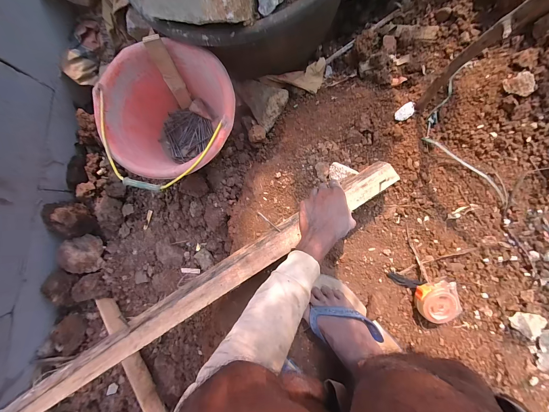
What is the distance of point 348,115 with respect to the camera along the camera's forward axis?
59.3 cm

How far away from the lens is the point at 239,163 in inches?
27.73

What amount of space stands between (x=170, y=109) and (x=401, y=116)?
60.9 cm

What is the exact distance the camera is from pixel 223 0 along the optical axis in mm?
424

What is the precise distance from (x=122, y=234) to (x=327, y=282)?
649 mm

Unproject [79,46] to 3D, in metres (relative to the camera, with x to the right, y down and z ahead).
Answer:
(-0.541, -0.443, 0.687)

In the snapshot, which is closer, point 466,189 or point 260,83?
point 466,189

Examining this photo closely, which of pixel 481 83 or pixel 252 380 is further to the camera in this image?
pixel 481 83

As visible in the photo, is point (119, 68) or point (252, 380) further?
point (119, 68)

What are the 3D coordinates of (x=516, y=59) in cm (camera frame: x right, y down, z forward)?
(51.8, -31.4, 53.0)

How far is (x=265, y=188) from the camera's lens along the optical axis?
593mm

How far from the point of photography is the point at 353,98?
621 mm

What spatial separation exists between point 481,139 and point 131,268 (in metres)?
0.982

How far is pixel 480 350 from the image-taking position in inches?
21.03

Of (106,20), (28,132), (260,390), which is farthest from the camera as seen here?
(106,20)

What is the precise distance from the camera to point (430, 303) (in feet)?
1.645

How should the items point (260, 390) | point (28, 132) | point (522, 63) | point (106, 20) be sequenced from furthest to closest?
point (106, 20) > point (28, 132) > point (522, 63) > point (260, 390)

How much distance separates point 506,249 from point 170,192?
84.0 centimetres

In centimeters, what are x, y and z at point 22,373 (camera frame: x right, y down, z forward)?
(-78.8, 52.2, 77.3)

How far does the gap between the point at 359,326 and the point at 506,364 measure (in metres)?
0.342

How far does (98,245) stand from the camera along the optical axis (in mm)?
783

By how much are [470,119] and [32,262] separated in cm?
121.1

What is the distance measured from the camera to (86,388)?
2.646 feet
